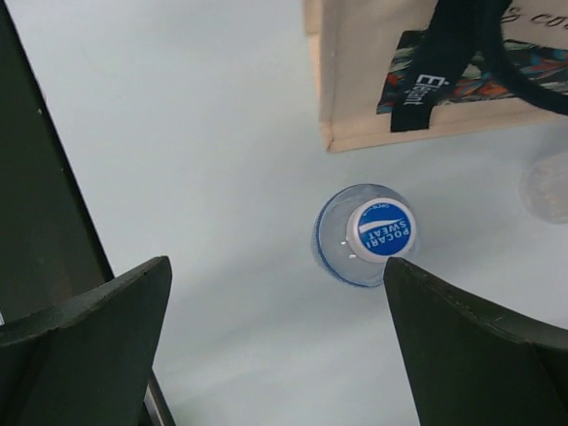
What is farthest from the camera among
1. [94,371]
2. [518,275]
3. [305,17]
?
[305,17]

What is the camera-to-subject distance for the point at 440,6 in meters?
0.19

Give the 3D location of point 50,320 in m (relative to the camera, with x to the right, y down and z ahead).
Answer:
(-0.054, 0.025, 0.085)

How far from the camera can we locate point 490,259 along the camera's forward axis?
0.37 meters

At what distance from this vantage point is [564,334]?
3.05 inches

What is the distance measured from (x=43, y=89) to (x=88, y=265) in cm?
20.7

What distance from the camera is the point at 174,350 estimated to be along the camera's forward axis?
38.1 cm

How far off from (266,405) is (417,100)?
31.9 centimetres

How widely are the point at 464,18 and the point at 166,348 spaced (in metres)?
0.37

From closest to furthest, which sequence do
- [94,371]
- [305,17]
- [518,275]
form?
1. [94,371]
2. [518,275]
3. [305,17]

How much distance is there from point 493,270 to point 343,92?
224 millimetres

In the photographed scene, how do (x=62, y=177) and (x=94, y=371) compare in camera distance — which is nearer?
(x=94, y=371)

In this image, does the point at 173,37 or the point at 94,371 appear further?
the point at 173,37

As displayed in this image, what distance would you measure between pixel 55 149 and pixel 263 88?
0.778 ft

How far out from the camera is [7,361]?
0.06 metres

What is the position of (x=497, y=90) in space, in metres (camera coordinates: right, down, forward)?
(0.178, -0.102, 0.319)

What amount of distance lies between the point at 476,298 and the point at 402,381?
0.30m

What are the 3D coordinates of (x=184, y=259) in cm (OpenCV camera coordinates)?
(-10.3, 4.8, 39.1)

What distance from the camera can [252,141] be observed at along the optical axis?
1.310 feet

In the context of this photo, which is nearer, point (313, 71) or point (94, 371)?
point (94, 371)

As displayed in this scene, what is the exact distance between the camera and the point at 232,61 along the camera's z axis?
16.18 inches

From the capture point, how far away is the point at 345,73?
28.2 cm

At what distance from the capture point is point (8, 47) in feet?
1.41
